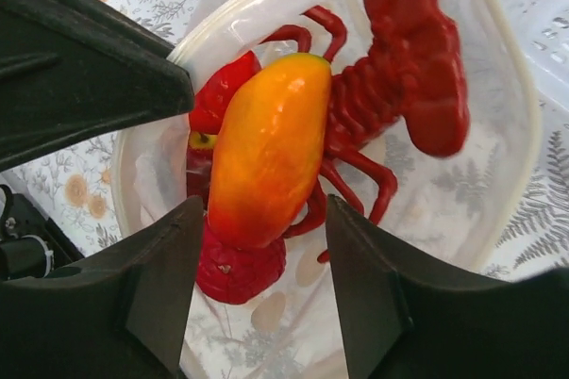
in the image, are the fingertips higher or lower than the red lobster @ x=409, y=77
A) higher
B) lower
B)
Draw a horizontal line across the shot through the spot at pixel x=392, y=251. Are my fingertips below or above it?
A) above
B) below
A)
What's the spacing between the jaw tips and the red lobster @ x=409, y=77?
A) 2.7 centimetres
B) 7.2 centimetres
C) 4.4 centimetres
B)
